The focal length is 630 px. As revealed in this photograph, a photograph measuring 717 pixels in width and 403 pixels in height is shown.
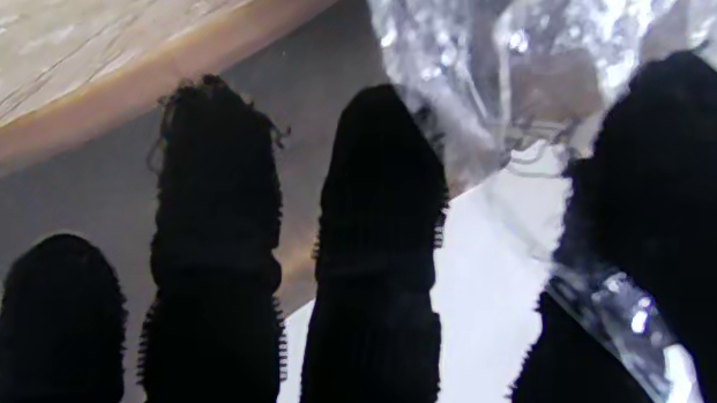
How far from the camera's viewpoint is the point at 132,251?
1.445 feet

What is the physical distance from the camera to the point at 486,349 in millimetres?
558

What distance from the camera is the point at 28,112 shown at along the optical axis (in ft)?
1.442

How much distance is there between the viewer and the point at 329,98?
52.9cm

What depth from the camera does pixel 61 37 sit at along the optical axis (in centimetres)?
34.5

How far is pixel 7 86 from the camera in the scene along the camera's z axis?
1.213ft
